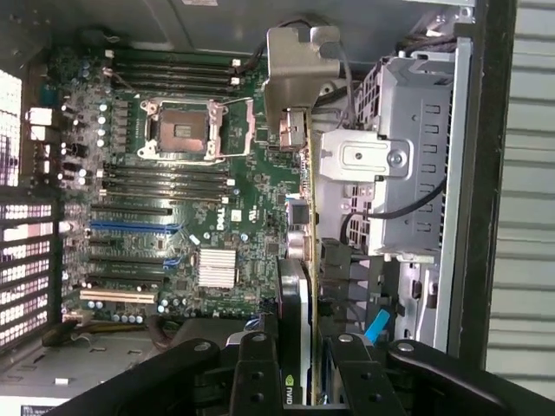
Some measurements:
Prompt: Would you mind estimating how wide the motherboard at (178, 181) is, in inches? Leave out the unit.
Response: 11.1

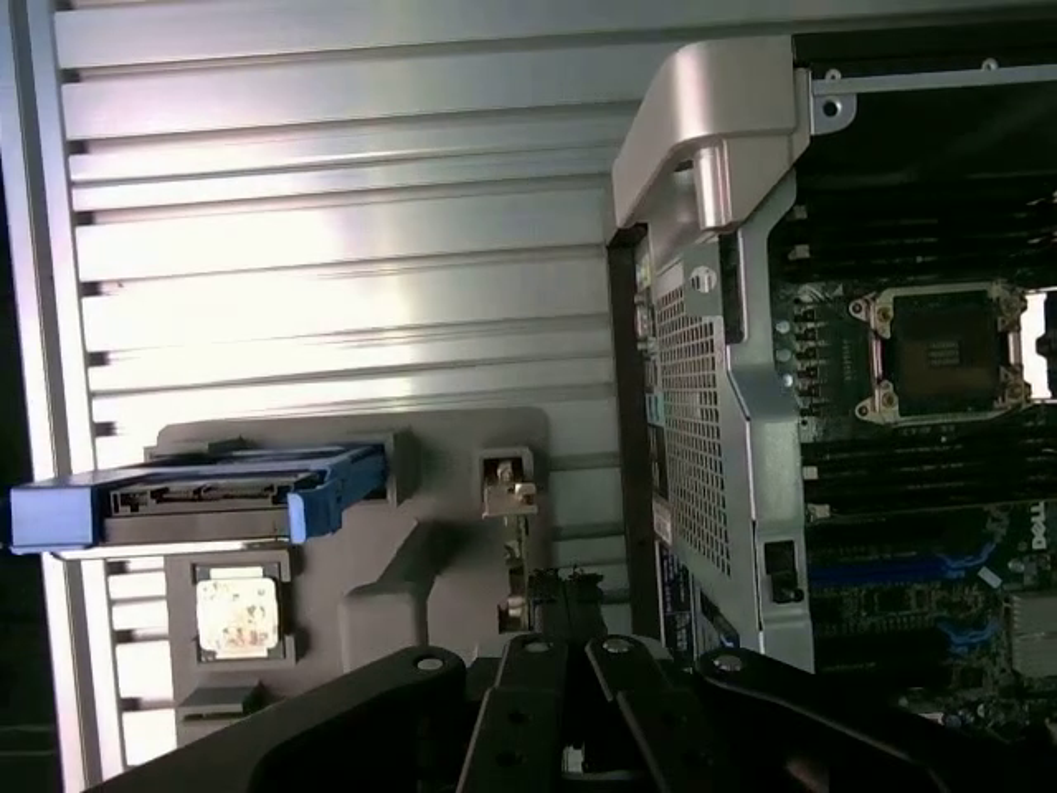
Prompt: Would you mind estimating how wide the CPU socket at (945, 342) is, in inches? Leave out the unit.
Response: 3.2

